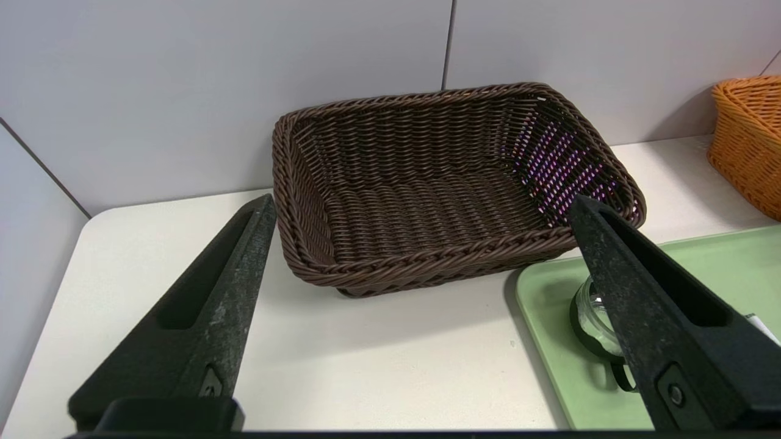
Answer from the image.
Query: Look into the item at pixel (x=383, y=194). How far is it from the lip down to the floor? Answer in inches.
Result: 4 inches.
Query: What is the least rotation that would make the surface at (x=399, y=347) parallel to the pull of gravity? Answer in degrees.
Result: 90 degrees.
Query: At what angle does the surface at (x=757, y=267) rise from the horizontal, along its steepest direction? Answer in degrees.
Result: 1 degree.
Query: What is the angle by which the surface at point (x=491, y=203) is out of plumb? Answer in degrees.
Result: 90 degrees.
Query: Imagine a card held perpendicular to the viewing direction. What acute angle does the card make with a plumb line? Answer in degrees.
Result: 51 degrees.
